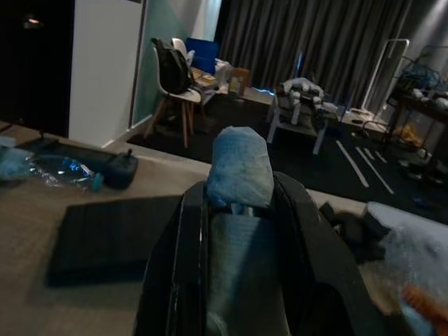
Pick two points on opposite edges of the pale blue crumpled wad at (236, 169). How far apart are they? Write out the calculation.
Actual span: about 1.9 cm
Edges: (211, 165), (273, 176)
Span in the image = sqrt((273 - 211)^2 + (176 - 165)^2) = 63 px
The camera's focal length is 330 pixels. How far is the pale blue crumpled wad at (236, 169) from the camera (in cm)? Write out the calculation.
Distance = focal length * actual span / span in the image = 330 * 1.9 / 63 = 10.0 cm
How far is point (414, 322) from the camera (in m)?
0.313
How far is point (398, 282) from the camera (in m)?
0.416
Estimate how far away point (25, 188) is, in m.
0.482
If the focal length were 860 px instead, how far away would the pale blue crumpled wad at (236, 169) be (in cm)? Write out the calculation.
Distance = focal length * actual span / span in the image = 860 * 1.9 / 63 = 25.9 cm
